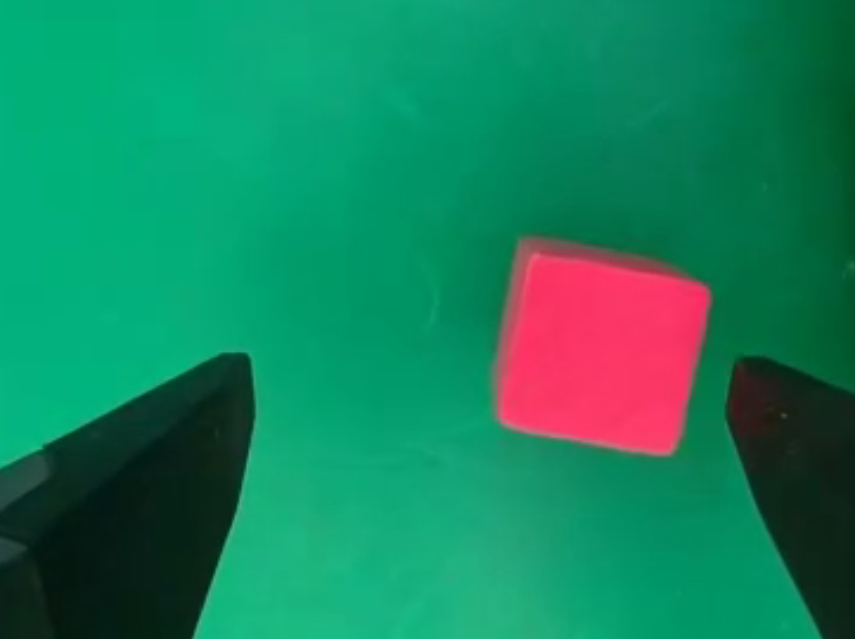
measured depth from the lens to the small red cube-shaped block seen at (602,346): 120 millimeters
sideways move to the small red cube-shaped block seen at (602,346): right 17 millimeters
